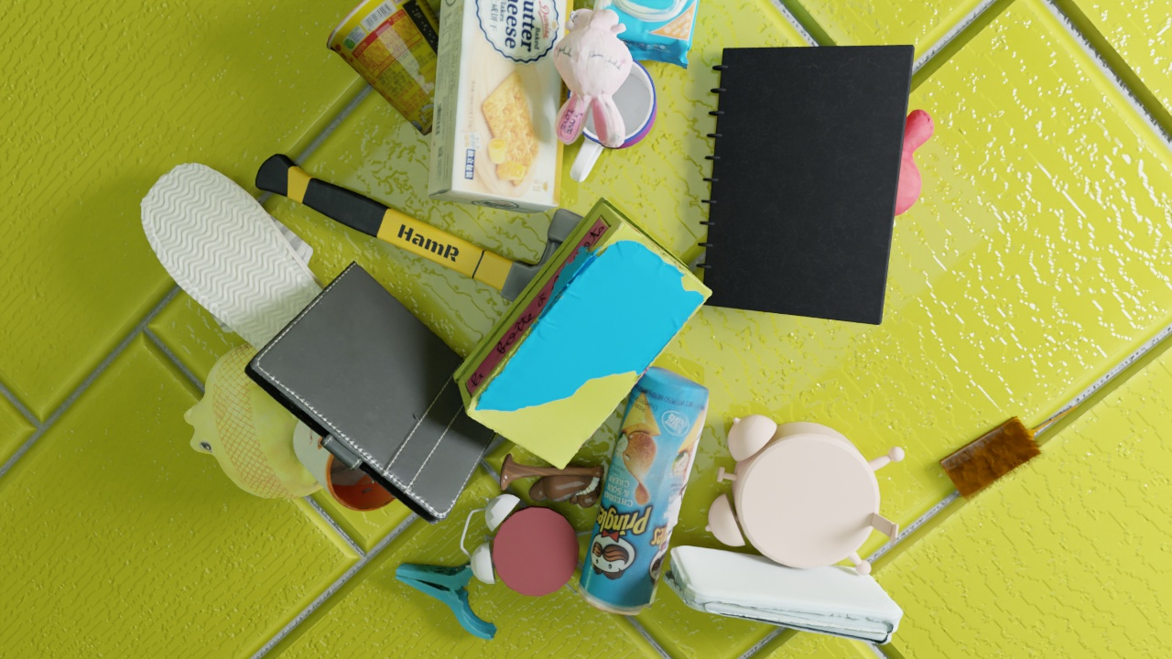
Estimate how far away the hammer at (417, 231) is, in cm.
80.6
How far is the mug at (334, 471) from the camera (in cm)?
79.2
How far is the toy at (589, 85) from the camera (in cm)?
68.0
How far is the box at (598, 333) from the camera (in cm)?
76.1
